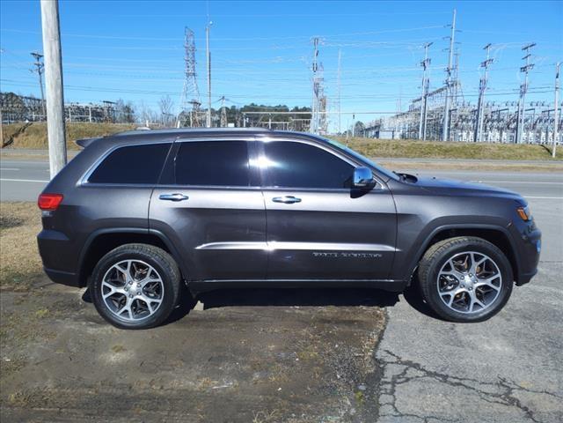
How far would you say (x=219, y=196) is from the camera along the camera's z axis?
3.89 metres

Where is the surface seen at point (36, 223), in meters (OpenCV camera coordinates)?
(-4.55, 0.22, 8.04)

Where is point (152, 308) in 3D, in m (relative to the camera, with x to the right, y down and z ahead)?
(-1.20, 0.90, 4.03)

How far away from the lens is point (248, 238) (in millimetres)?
3891

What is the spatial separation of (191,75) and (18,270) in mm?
44904

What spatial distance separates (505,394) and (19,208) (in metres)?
9.92

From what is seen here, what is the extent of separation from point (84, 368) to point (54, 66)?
14.9ft

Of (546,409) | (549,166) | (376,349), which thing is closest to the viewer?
(546,409)

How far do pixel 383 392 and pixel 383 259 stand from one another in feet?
4.09

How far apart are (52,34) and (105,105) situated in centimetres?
5335

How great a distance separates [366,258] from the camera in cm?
391

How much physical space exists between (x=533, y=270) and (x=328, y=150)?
2.26 metres

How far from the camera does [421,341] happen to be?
3.75m

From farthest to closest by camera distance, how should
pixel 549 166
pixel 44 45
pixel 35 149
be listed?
pixel 35 149, pixel 549 166, pixel 44 45

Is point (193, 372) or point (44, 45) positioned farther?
point (44, 45)

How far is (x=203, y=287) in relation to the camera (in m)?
4.03

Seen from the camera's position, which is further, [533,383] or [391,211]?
[391,211]

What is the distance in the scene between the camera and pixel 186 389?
3088 mm

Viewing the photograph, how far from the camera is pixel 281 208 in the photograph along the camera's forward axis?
3863 mm

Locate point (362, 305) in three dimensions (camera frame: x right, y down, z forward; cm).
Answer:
(84, 97, 450)

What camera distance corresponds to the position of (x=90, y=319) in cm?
425

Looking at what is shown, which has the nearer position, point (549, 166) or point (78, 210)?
point (78, 210)

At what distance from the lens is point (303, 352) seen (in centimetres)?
355
